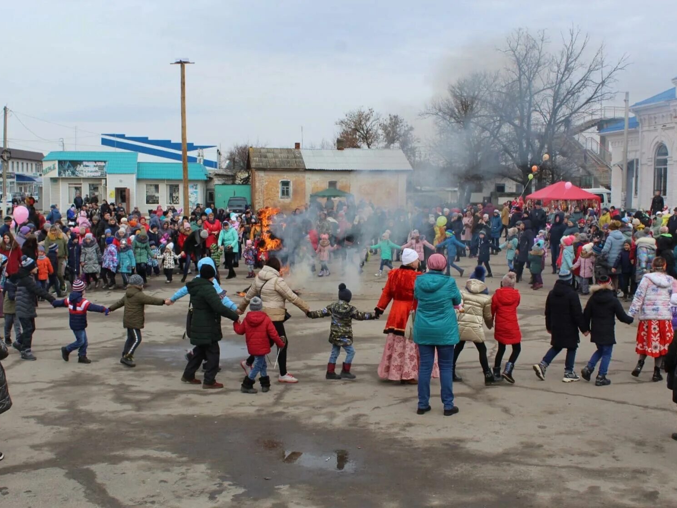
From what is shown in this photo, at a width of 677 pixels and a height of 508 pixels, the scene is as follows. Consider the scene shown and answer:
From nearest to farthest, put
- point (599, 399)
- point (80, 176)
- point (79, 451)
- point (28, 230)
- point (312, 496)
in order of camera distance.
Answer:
1. point (312, 496)
2. point (79, 451)
3. point (599, 399)
4. point (28, 230)
5. point (80, 176)

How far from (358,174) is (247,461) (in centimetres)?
3115

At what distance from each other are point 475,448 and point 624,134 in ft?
98.0

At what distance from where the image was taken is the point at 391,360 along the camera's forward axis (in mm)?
9004

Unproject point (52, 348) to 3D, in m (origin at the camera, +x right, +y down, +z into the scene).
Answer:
(-4.44, 1.47, 11.26)

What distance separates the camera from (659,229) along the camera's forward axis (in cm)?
1794

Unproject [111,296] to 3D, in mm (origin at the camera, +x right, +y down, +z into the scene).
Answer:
(-5219, 976, 16666)

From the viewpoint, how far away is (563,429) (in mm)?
7095

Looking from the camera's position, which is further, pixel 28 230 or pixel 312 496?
pixel 28 230

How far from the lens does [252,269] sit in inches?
792

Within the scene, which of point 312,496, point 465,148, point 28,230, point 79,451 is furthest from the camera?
point 465,148

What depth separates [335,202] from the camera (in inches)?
1180

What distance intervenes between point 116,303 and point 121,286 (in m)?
8.39

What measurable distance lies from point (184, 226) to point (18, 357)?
8920 millimetres

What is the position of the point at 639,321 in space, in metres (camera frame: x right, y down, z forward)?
(3.69, 0.83, 8.75)

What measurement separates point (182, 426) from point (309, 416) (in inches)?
51.9

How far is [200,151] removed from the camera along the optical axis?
59.2 meters

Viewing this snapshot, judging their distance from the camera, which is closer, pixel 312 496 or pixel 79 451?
pixel 312 496

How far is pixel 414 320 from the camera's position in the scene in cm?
792

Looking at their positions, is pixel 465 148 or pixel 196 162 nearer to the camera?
pixel 465 148

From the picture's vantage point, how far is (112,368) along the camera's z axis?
10.00 metres

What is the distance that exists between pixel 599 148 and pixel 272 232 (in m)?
35.5

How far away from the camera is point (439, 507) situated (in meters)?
5.26
